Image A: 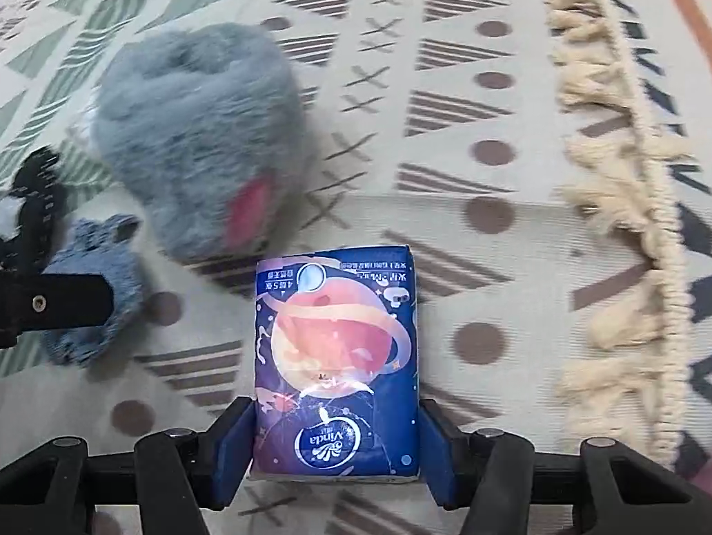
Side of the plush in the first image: left.
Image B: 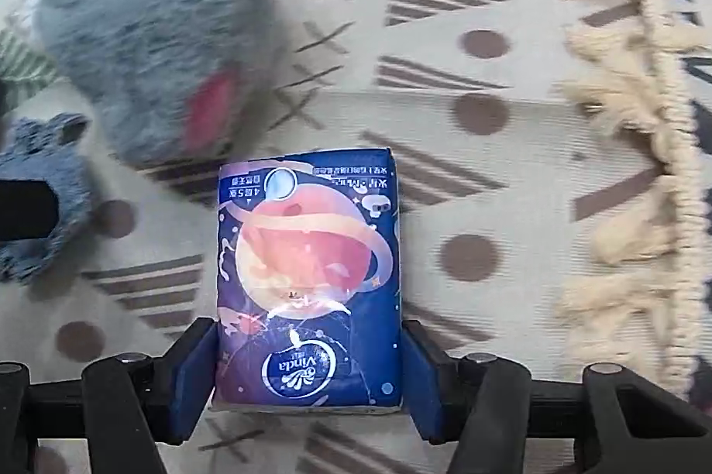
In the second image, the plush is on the left.
